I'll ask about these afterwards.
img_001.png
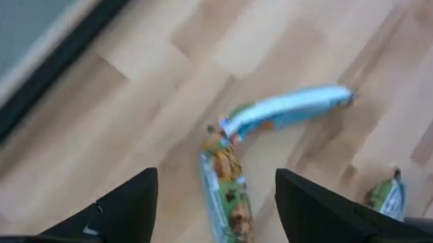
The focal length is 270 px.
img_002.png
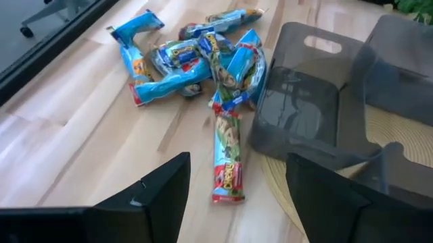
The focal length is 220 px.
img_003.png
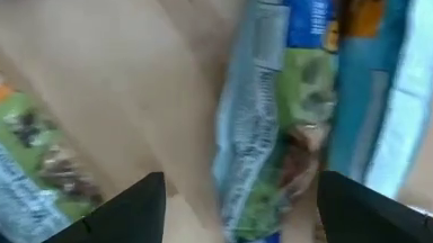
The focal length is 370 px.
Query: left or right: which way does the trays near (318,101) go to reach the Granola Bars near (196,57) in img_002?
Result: left
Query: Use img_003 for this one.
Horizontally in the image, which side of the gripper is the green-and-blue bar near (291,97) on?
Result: right
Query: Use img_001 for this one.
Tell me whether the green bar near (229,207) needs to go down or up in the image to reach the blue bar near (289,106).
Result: up
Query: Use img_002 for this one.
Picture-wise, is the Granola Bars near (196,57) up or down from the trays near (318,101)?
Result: up
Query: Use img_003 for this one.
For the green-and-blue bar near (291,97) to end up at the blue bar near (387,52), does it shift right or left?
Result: right
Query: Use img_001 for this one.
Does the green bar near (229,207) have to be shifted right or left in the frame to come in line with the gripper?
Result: left
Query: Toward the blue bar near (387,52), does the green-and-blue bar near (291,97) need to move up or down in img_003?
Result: up
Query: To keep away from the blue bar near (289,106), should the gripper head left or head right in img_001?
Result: left
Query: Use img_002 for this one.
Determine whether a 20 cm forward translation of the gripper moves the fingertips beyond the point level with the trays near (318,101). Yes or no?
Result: no
